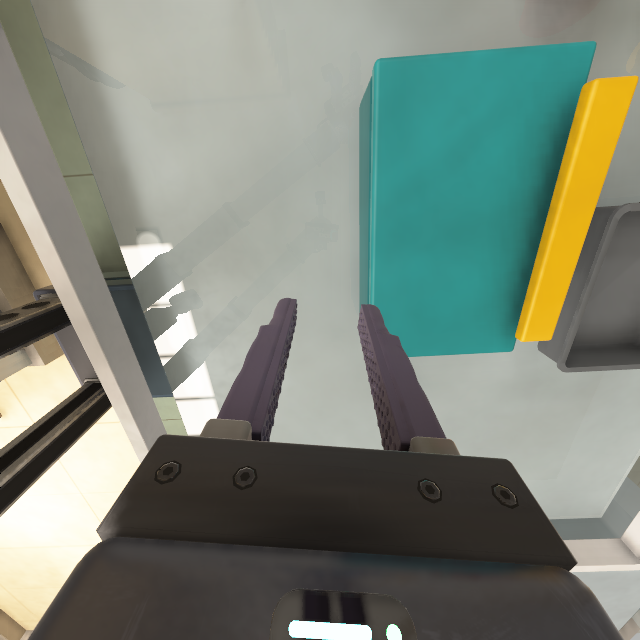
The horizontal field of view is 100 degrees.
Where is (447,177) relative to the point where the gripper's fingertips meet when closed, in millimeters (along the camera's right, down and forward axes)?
(103, -116, 56)

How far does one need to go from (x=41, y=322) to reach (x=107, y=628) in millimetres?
1089

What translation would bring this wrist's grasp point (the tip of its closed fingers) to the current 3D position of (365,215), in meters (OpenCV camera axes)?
(0.042, -0.103, 0.105)

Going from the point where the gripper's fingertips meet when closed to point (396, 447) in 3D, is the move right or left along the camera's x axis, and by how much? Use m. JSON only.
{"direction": "right", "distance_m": 0.018}

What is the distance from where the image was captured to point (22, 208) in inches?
11.23

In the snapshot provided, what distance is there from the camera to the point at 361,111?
0.262m

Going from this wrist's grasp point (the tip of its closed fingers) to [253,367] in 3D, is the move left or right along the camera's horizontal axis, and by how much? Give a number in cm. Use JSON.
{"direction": "left", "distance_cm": 3.0}

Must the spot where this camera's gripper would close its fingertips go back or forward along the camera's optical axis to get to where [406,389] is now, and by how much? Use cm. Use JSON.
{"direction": "back", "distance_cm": 7.4}

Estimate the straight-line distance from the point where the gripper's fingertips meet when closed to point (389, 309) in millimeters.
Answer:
124

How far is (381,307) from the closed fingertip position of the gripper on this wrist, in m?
0.119

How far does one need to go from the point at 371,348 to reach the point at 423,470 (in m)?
0.070

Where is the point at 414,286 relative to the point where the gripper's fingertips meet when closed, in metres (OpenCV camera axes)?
(0.089, -0.029, 0.095)

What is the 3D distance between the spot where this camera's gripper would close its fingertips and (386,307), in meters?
0.122

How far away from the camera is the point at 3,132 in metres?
0.258

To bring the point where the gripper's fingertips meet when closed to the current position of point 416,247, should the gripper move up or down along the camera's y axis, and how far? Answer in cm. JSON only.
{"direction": "up", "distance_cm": 6.3}

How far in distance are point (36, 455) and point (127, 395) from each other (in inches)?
26.55

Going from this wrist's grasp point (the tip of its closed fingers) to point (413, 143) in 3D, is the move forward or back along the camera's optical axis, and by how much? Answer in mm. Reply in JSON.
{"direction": "forward", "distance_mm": 46}

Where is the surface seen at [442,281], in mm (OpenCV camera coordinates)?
(120, -38, 261)

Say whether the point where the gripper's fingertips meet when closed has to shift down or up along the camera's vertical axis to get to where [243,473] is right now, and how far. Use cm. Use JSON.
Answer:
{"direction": "down", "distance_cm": 3.5}

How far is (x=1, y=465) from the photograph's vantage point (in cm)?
70.9
